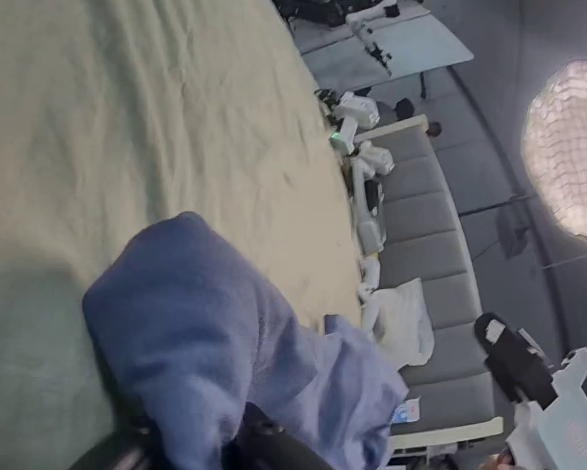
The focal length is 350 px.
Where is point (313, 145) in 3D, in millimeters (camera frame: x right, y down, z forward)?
(40, -167, 641)

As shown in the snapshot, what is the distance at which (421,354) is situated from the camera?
0.964 m

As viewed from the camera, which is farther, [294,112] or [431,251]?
[431,251]

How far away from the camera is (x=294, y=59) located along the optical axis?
83.3 centimetres

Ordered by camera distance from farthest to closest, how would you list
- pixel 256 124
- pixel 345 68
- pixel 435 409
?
1. pixel 345 68
2. pixel 435 409
3. pixel 256 124

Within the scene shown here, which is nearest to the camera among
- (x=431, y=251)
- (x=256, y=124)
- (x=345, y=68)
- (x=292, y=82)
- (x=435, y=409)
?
(x=256, y=124)

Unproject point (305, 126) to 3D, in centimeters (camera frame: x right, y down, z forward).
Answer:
(2.7, -19.6, 61.5)

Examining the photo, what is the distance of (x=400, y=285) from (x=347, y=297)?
580mm

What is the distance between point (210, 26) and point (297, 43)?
3881 mm

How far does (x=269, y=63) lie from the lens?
0.474 meters

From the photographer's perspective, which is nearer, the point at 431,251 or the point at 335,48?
the point at 431,251

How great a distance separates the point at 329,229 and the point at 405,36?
3.275 meters

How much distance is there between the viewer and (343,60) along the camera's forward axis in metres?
3.136

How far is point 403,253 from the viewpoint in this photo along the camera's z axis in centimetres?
119.2

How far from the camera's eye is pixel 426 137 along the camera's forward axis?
1.354 metres

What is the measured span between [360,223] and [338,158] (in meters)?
0.230

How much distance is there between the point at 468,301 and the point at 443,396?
0.311 m

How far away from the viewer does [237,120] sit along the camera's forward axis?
272mm

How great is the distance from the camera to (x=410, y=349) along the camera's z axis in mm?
951

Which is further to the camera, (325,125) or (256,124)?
(325,125)

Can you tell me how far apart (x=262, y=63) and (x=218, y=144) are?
0.267 metres

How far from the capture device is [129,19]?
0.144 metres

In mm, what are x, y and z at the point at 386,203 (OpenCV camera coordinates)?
(351, -118, 1288)
